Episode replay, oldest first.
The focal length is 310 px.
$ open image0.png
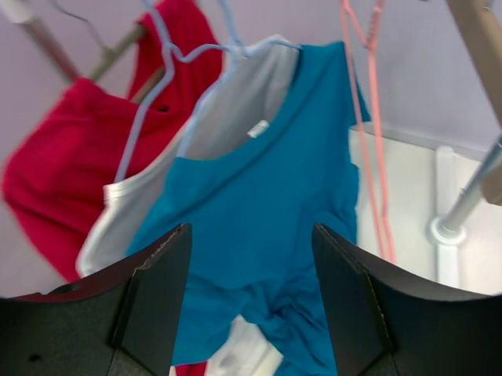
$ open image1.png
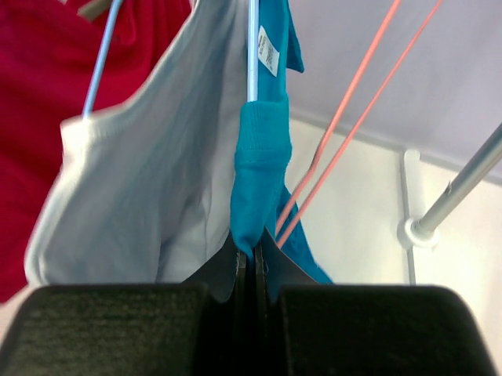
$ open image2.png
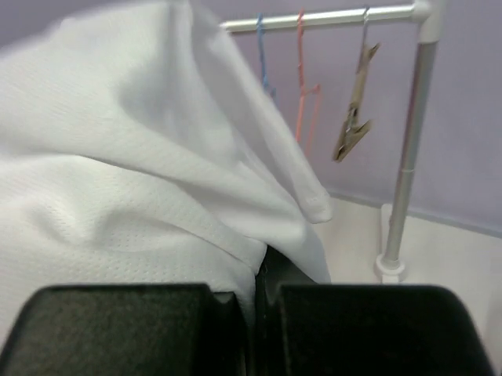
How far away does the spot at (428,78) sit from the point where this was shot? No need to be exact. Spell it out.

thirty-nine centimetres

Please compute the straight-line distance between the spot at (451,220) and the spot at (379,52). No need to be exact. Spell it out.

forty-three centimetres

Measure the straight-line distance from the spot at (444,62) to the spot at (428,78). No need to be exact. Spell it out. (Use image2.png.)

twenty-three centimetres

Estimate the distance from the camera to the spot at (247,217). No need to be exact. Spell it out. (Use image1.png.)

eleven centimetres

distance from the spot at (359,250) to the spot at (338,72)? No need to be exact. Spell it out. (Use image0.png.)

thirty-five centimetres

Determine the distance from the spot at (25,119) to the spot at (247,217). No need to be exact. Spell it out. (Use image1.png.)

eighteen centimetres

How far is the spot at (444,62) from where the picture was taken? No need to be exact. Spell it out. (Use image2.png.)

fifty-five centimetres

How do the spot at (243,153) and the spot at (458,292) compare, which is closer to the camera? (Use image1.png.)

the spot at (243,153)

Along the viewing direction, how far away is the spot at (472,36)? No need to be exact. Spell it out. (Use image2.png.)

fifty-one centimetres

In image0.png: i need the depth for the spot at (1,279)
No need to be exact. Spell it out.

fifty-three centimetres

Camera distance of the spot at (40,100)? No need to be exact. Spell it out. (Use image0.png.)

fifty centimetres

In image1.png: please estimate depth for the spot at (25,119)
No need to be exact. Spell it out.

twenty centimetres

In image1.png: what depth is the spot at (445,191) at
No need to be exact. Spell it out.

forty-one centimetres

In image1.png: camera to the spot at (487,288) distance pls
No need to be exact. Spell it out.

forty-six centimetres

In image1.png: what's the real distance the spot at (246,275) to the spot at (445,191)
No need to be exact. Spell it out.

forty-one centimetres

